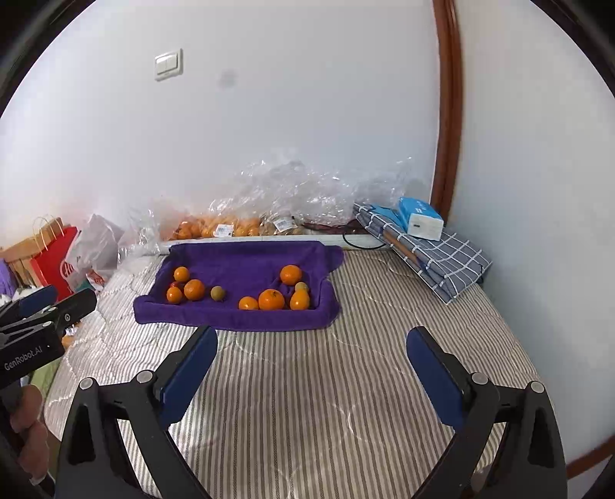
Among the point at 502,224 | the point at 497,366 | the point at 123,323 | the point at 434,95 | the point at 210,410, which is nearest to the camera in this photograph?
the point at 210,410

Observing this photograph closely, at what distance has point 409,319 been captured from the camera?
0.369 m

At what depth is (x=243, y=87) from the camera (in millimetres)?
474

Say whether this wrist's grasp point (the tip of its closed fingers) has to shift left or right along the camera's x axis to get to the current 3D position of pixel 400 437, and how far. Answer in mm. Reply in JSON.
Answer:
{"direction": "right", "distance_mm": 104}

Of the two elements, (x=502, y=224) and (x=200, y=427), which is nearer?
(x=200, y=427)

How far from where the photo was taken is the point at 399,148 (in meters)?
0.599

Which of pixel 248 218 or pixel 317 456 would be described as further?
pixel 248 218

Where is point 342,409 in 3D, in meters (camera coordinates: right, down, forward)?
(0.037, 0.182, 0.249)

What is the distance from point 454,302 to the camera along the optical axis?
39.4cm

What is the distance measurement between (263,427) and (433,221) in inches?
20.27

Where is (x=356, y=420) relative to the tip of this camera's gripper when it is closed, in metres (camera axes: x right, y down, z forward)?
(0.052, 0.155, 0.107)

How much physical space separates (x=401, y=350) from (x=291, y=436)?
7.97 inches

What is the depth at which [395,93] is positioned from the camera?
50.7cm

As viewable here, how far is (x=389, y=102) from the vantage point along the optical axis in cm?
52.3

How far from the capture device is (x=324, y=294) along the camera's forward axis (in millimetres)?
378

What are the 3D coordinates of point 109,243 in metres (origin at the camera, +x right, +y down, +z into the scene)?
(-0.633, -0.057, 0.539)

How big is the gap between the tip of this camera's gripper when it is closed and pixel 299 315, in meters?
0.219

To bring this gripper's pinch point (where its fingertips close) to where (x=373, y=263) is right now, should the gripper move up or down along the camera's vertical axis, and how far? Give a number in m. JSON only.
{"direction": "up", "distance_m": 0.032}

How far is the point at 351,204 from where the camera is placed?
0.559 meters

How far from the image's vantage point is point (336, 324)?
1.206 ft

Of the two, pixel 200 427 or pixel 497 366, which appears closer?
pixel 200 427

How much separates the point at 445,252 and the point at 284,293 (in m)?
0.370

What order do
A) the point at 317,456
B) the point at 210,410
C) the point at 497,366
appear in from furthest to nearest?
the point at 497,366 > the point at 210,410 > the point at 317,456

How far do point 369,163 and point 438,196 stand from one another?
9.80 inches

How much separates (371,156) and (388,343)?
506mm

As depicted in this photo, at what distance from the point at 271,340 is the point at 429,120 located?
70.8 centimetres

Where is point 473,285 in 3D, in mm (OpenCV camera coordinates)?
(354, 54, 432)
